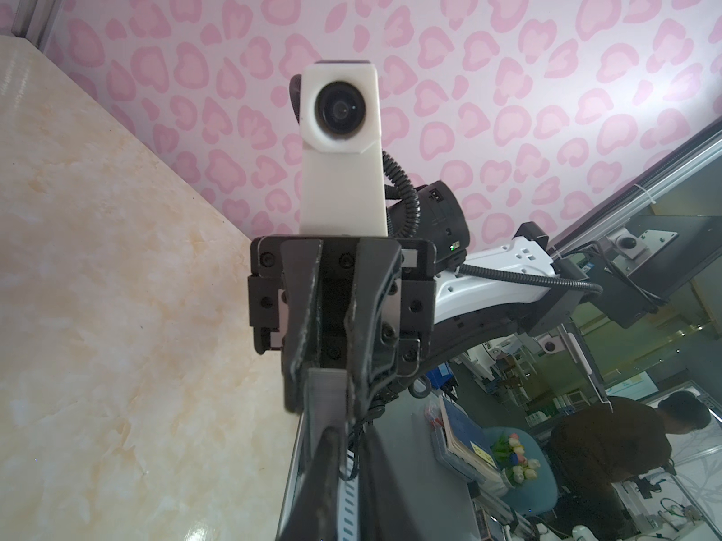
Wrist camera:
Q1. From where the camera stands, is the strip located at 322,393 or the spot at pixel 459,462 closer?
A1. strip located at 322,393

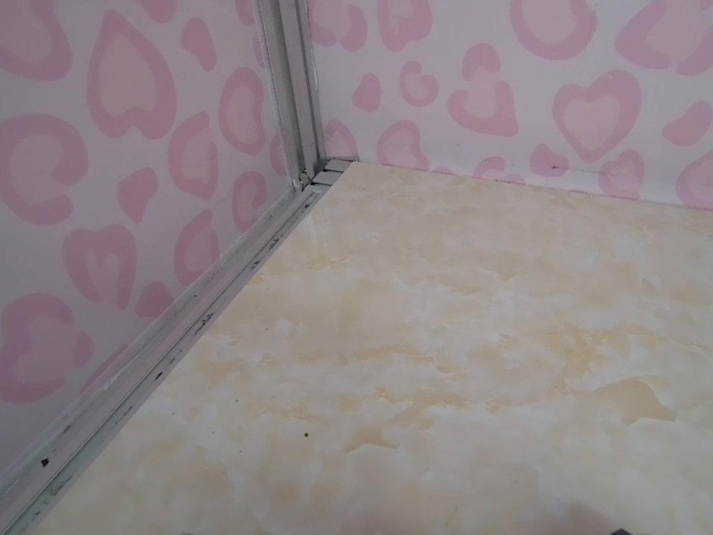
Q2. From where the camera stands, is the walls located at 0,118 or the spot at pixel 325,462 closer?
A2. spot at pixel 325,462

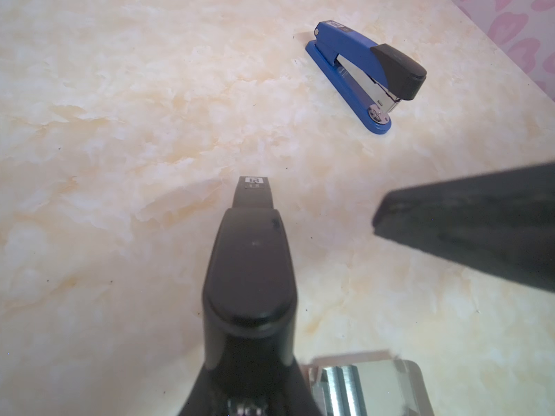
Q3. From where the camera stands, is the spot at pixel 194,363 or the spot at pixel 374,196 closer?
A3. spot at pixel 194,363

